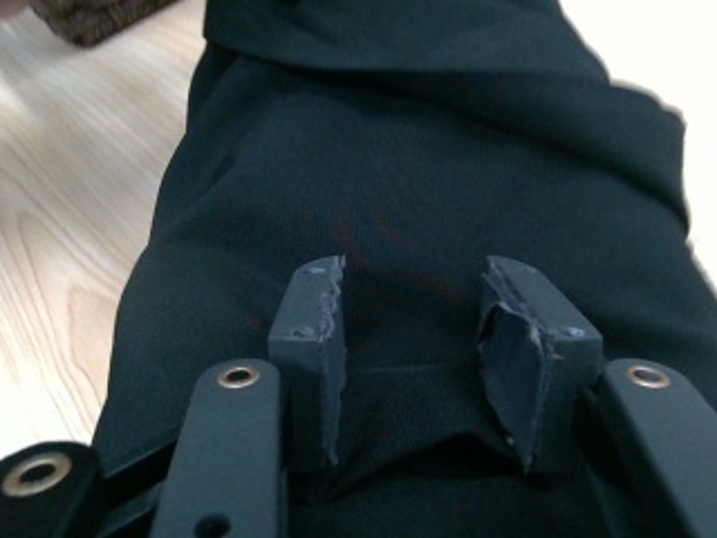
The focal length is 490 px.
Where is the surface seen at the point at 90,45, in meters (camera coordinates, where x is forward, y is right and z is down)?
(0.301, -0.164, -0.137)

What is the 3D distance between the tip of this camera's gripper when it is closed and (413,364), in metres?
0.016

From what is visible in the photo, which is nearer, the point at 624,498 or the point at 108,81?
the point at 624,498

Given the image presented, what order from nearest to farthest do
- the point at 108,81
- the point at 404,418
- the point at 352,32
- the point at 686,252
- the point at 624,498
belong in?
the point at 624,498, the point at 404,418, the point at 686,252, the point at 352,32, the point at 108,81

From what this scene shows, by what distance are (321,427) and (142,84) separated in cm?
25.4

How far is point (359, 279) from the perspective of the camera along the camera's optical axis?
13.9 centimetres

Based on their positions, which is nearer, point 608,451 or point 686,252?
point 608,451

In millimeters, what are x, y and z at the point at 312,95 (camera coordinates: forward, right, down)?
(189, -18, -67)

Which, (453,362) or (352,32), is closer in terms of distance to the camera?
(453,362)

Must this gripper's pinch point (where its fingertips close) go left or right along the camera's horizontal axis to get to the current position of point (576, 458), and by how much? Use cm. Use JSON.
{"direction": "right", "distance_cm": 2.3}

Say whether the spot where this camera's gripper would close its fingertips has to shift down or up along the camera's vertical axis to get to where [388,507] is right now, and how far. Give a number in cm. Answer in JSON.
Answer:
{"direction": "down", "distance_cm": 3.7}

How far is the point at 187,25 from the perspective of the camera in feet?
0.965

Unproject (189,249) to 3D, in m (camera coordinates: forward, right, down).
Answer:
(0.154, -0.053, -0.006)

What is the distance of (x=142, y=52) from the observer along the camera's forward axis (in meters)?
0.286

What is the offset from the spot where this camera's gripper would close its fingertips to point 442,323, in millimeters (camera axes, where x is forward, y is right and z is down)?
(14, 9, 8)

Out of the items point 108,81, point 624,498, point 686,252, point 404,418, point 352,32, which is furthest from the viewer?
point 108,81

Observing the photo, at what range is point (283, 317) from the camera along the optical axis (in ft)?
0.264

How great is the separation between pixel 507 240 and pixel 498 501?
8.0 cm

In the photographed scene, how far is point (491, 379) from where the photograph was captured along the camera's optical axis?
9.4 centimetres

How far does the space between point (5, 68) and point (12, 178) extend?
0.376ft

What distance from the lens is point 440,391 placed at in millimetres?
99

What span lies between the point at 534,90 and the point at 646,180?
48 millimetres

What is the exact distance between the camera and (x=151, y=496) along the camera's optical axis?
0.201 feet

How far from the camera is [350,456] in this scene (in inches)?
3.59

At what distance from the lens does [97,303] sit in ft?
0.605

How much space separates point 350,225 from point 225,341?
56mm
